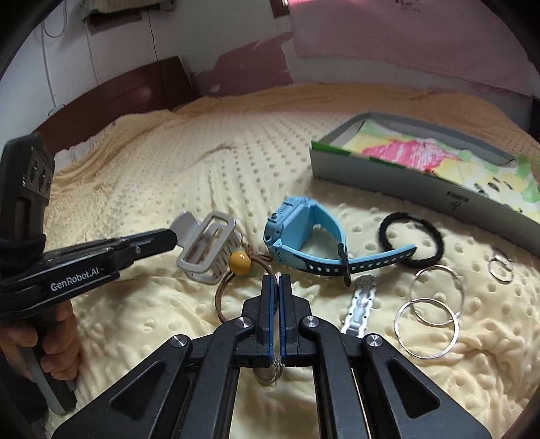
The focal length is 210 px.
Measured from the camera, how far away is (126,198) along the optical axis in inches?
11.26

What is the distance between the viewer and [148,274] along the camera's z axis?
15.7 cm

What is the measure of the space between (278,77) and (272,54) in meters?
0.161

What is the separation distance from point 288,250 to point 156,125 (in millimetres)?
983

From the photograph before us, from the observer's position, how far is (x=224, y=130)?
1.514 ft

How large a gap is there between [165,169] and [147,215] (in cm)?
18.9

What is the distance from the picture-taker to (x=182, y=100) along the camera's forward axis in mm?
1269

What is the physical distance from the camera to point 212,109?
109.6cm

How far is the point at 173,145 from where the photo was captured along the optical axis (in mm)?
496

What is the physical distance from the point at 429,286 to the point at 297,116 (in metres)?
0.441

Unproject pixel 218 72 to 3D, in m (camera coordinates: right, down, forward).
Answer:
(-0.381, -1.128, 1.158)

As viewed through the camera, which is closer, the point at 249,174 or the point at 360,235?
the point at 360,235

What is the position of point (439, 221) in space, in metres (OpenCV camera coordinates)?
(0.149, -0.005, 0.139)

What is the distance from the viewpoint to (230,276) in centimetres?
15.8

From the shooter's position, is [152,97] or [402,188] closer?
[402,188]

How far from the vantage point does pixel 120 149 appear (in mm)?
689

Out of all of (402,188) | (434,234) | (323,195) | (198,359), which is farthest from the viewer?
(323,195)

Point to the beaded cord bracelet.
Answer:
[236,270]
